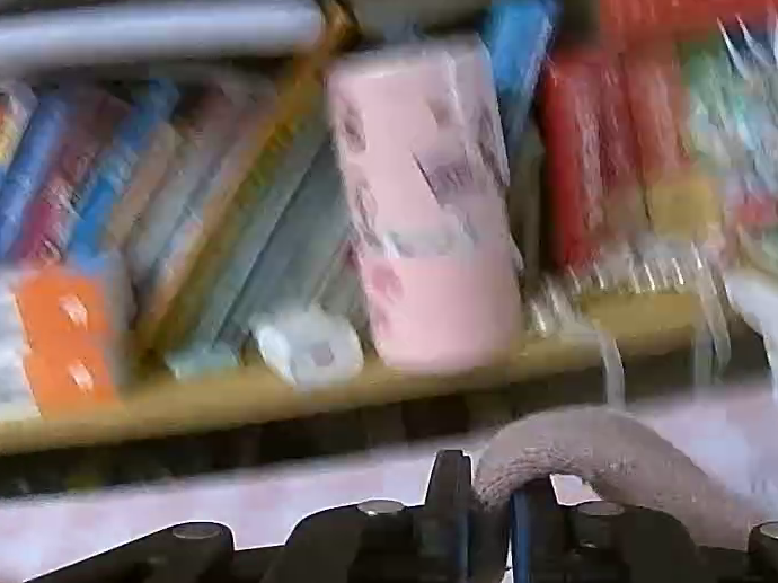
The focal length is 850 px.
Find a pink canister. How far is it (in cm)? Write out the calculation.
Location: (418, 137)
Opposite edges: (401, 49), (462, 368)
Size in the image = sqrt((462 - 401)^2 + (368 - 49)^2) = 325 px
Physical size: about 16.7 cm
Distance = focal length * physical size / size in the image = 850 * 16.7 / 325 = 43.7 cm
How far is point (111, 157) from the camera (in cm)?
47.2
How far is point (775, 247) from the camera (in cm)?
45.5
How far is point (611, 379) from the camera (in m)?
0.448
